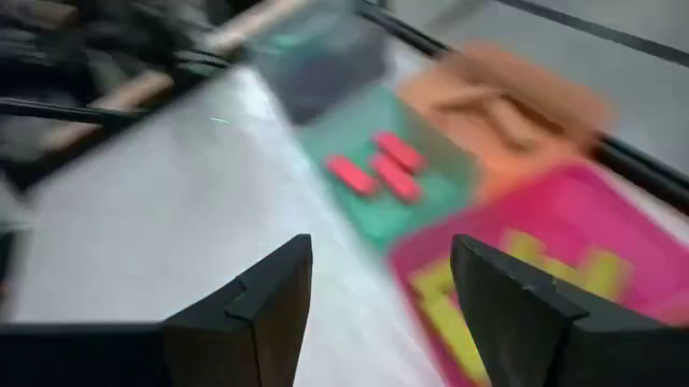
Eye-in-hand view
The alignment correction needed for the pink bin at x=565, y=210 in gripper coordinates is 20.4 cm right and 7.6 cm down.
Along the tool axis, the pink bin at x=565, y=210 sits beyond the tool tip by 21.3 cm.
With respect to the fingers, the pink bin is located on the right.
